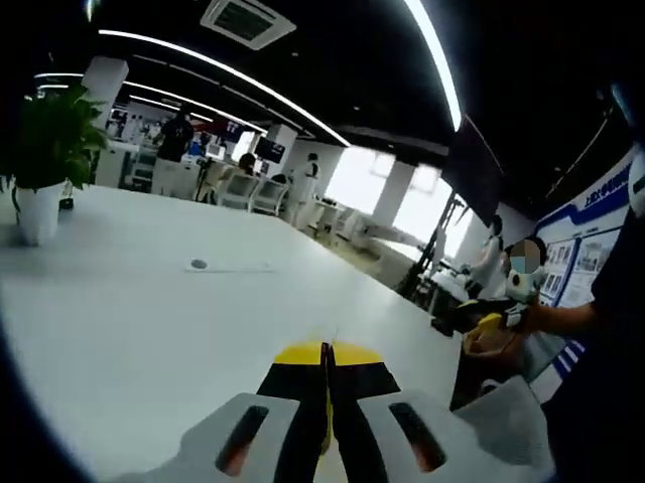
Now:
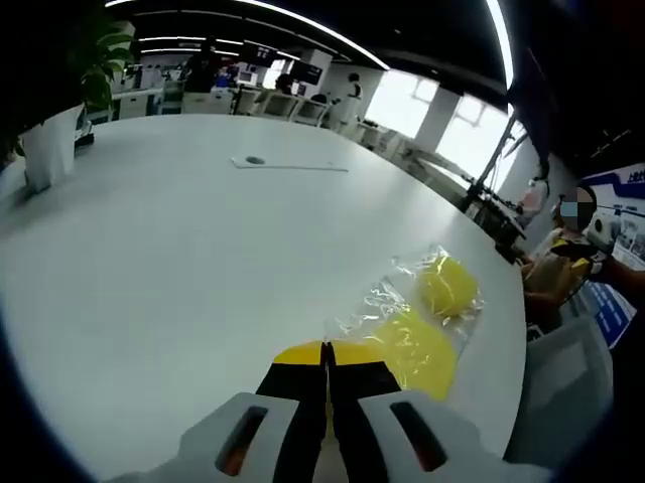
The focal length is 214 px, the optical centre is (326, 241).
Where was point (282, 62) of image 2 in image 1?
[252, 134]
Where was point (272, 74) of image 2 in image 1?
[241, 147]
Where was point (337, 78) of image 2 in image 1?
[299, 156]
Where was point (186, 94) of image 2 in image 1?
[159, 160]
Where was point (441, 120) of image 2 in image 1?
[398, 193]
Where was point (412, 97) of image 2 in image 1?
[370, 172]
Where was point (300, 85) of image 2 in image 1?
[264, 162]
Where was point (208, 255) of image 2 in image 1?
[162, 347]
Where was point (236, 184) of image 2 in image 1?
[184, 289]
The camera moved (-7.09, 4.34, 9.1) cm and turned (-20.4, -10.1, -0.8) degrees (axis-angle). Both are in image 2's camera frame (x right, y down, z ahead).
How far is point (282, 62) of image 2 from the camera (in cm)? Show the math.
Same point in image 1: (252, 134)
Lens distortion: too large to triangulate
Estimated depth ≈ 465.7 cm
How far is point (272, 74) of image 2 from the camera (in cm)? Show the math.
Same point in image 1: (241, 147)
Lens distortion: too large to triangulate
Estimated depth ≈ 484.5 cm
